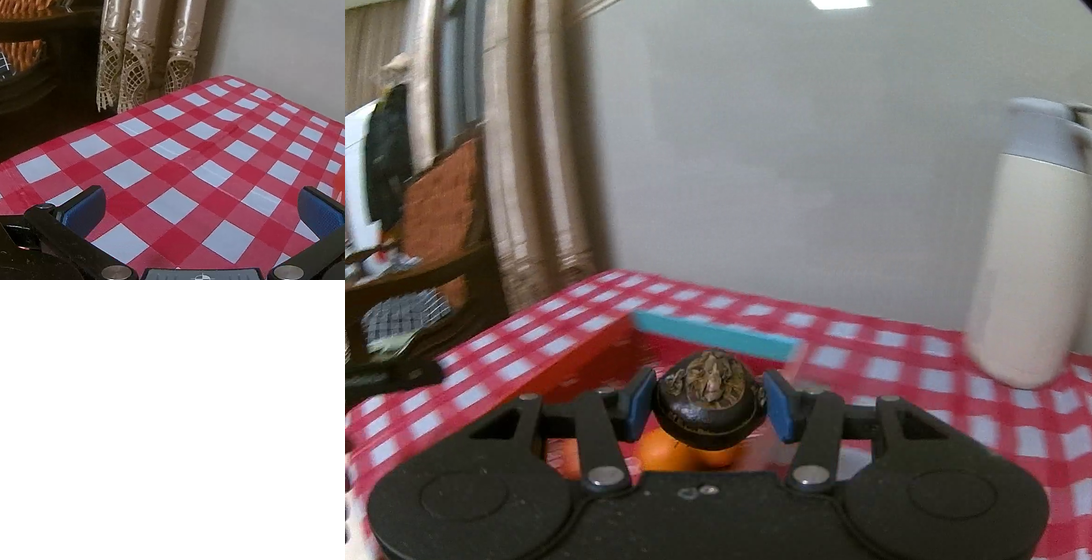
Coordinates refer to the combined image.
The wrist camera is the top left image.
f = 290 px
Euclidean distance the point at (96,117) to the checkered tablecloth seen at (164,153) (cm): 43
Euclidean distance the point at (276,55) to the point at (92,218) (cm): 49
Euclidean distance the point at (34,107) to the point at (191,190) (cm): 48
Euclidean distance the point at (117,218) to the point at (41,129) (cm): 49
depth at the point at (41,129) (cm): 62
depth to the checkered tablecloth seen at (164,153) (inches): 12
